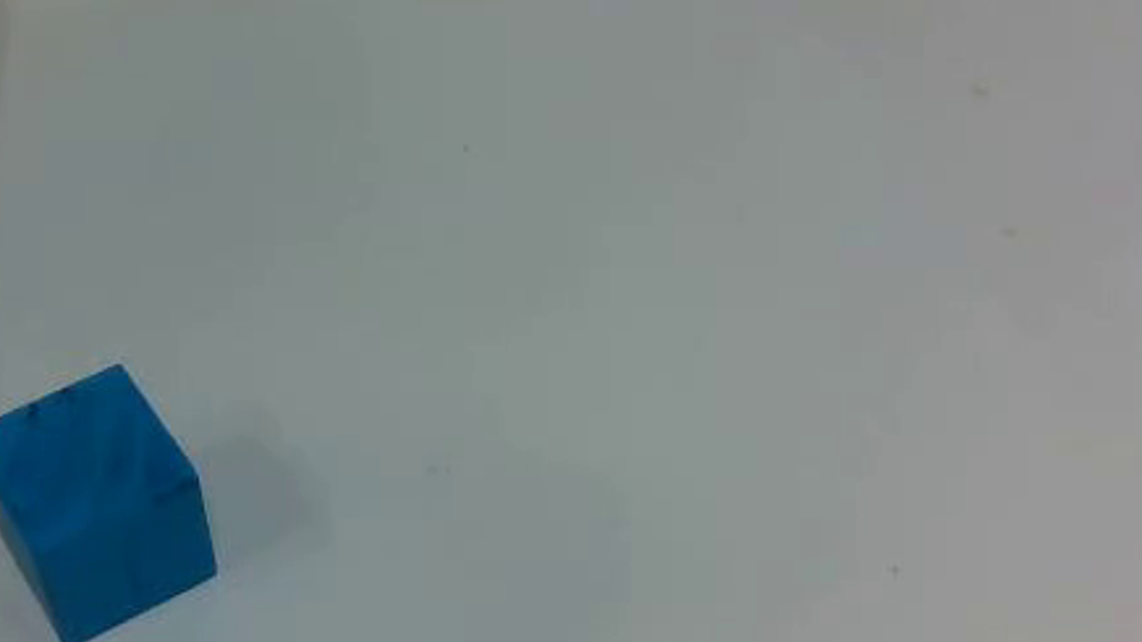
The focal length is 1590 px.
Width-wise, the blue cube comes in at 5.2 centimeters.
